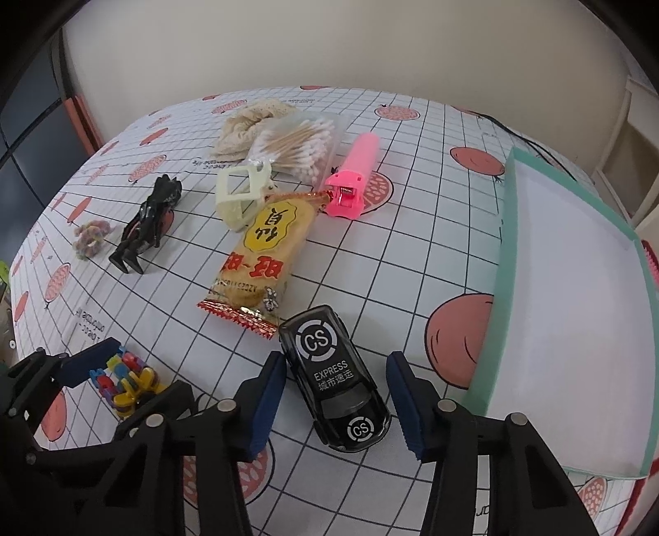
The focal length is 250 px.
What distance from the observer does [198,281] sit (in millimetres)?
158

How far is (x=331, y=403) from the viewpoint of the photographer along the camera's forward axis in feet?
0.325

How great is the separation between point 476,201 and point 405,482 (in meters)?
0.215

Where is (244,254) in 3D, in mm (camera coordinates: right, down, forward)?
(-50, -20, 134)

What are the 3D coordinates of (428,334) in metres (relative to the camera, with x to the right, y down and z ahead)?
(0.053, 0.024, 0.133)

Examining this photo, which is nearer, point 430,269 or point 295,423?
point 295,423

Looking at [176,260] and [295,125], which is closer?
[176,260]

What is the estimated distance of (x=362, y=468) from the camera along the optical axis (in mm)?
100

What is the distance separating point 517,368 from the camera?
0.377 ft

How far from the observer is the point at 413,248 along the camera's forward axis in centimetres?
16.3

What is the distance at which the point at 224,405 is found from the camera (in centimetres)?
7.4

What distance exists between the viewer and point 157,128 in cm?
38.2

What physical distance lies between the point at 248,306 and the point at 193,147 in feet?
0.985

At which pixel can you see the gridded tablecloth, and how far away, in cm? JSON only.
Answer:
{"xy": [412, 231], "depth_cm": 17.1}

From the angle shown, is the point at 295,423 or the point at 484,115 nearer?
the point at 295,423

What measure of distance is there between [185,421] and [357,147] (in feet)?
0.717

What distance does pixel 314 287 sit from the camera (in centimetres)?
15.1

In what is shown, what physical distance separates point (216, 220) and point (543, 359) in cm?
26.0
